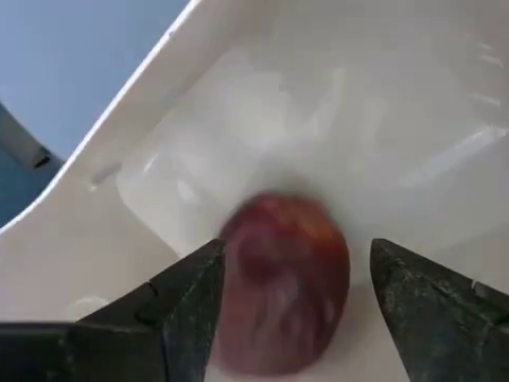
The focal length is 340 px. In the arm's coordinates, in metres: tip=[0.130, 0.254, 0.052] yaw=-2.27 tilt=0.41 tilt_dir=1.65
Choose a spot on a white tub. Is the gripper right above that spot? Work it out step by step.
White tub: pixel (408, 107)
Where the gripper would land: (323, 167)
Gap right in the picture ≈ 0.028 m
Gap up in the picture ≈ 0.030 m
Picture right, in the arm's axes = (cos(yaw), sin(yaw)) = (cos(-2.27), sin(-2.27)) = (-0.644, -0.765)
Picture up, in the arm's axes = (-sin(yaw), cos(yaw)) = (0.765, -0.644)
Move = gap right · picture right + gap up · picture up = 0.028 · (-0.644, -0.765) + 0.030 · (0.765, -0.644) = (0.005, -0.041) m
Target = tip + move = (0.130, 0.254) + (0.005, -0.041) = (0.135, 0.213) m
Distance to move = √(0.005² + (-0.041)²) = 0.041 m
Lined up (within 0.02 m)? 0.041 ≥ 0.02, so no
